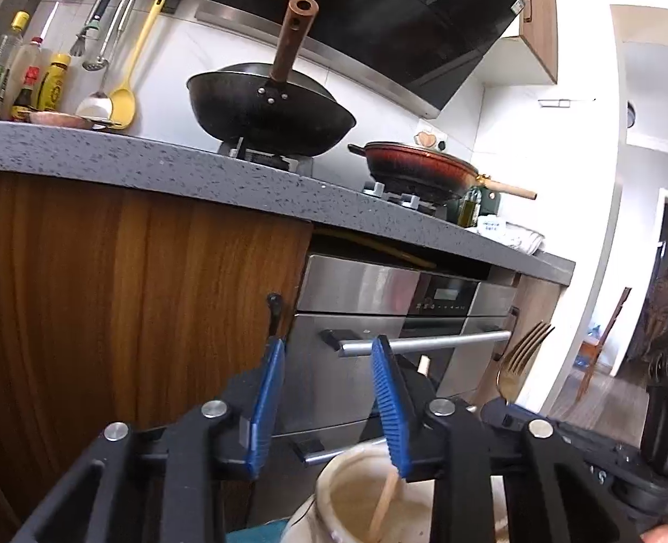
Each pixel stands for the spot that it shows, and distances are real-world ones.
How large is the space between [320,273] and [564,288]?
1.00 metres

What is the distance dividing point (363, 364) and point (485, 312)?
0.33 m

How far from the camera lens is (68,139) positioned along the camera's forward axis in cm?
19.2

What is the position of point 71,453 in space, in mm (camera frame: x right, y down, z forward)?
(-344, 244, 280)

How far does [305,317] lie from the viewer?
0.41 meters

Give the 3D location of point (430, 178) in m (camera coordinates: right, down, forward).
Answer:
(0.232, -0.221, 0.746)

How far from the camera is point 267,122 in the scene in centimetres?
50.6

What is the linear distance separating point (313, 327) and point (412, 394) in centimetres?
33.8

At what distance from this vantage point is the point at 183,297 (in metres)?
0.32

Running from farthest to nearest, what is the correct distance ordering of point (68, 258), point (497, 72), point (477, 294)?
point (497, 72), point (477, 294), point (68, 258)

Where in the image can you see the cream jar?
(361,521)

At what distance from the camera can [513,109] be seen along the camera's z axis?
1.15 m

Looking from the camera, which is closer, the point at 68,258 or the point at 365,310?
the point at 68,258

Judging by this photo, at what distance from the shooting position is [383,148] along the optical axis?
30.11 inches

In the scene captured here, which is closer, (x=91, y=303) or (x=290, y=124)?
(x=91, y=303)

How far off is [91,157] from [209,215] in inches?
5.31

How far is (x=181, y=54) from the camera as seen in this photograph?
2.136ft

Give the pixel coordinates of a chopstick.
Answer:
(385, 499)

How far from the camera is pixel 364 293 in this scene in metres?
0.45
